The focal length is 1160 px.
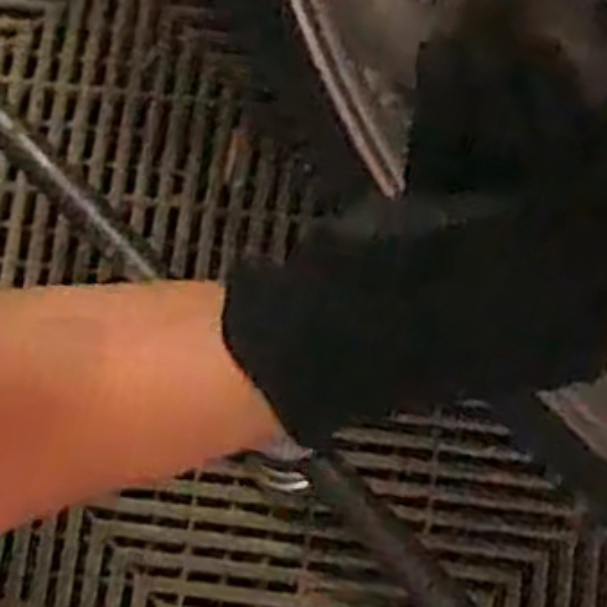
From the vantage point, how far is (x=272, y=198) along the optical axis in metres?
0.63

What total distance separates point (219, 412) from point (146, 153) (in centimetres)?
34.7

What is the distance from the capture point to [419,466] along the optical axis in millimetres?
599

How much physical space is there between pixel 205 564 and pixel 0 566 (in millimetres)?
104

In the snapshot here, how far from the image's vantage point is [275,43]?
660 millimetres

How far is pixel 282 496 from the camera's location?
0.59 metres

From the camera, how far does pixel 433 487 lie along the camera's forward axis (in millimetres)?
595

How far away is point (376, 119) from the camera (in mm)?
505

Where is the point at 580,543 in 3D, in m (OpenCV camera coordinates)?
(0.144, 0.124, 0.591)

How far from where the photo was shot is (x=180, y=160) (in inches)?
25.39

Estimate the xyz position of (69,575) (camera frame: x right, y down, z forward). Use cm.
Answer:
(-12.0, 13.8, 57.7)

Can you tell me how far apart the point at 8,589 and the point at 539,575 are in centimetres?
27.1

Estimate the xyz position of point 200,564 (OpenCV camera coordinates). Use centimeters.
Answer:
(-5.3, 13.5, 58.6)

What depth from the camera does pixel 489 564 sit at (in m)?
0.58

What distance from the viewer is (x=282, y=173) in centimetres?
63.7
